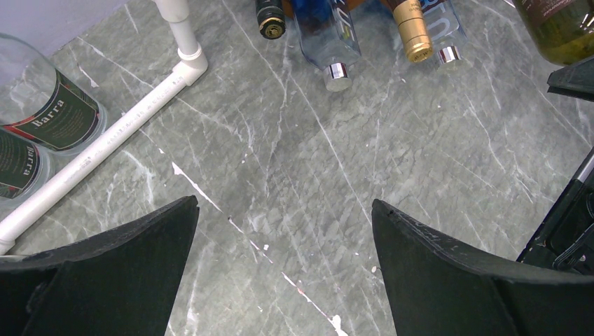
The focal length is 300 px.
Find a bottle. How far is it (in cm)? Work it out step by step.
Position in the image: (330, 50)
Endpoints: (301, 49), (355, 35)
Apparent size = √((355 - 301)² + (49 - 35)²) = 56 px
True size ≈ 7.3 cm
Distance from the camera = focal length · true size / apparent size = 300 · 7.3 / 56 = 39.1 cm
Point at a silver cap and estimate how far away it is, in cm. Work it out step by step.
Position in the image: (337, 80)
Endpoints: (332, 64), (341, 90)
Apparent size = √((341 - 332)² + (90 - 64)²) = 28 px
True size ≈ 3.5 cm
Distance from the camera = focal length · true size / apparent size = 300 · 3.5 / 28 = 37.5 cm
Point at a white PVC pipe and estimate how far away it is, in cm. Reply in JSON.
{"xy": [95, 153], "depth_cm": 39.7}
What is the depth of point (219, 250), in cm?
39.2
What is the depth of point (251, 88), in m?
0.462
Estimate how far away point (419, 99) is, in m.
0.468
